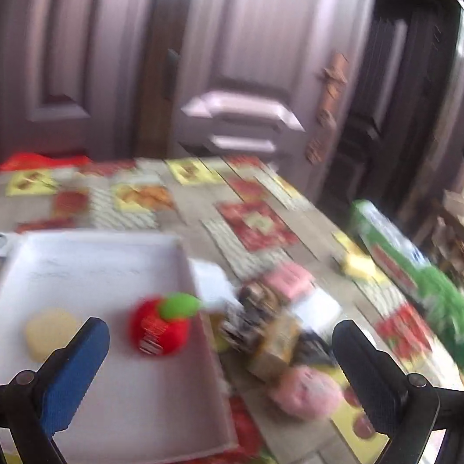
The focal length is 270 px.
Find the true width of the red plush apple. About 64 mm
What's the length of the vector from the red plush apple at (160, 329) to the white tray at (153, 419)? About 96 mm
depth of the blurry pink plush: About 242 mm
